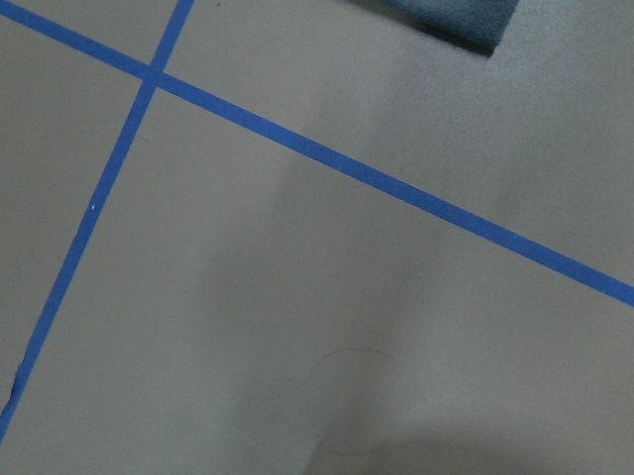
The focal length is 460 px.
- I need the actual distance from the spot at pixel column 271, row 219 to the spot at pixel column 223, row 86, not the on-screen one. Measure in inches. Number only.
= 3.5
- Judge whether the spot at pixel column 271, row 219 lies more than 20 inches away from the camera.
= no
- distance from camera to the spot at pixel column 142, row 367 (inches)? Number only.
= 11.7
- Tell me how far it is between the spot at pixel column 131, row 188 and the spot at pixel column 528, row 226. Measure in inches. Number only.
= 9.6
- Estimate the distance between the camera and the spot at pixel column 505, row 324. Measure in inches. Number only.
= 10.5
- How far off is the spot at pixel column 528, row 226 from whoever took this picture (inches)? Number only.
= 10.3
- Depth to the spot at pixel column 131, row 188, please. Measure in inches. Number only.
= 11.6
- Can you estimate how far the spot at pixel column 142, row 367 is from the spot at pixel column 310, row 419 (inches)? Number only.
= 4.5
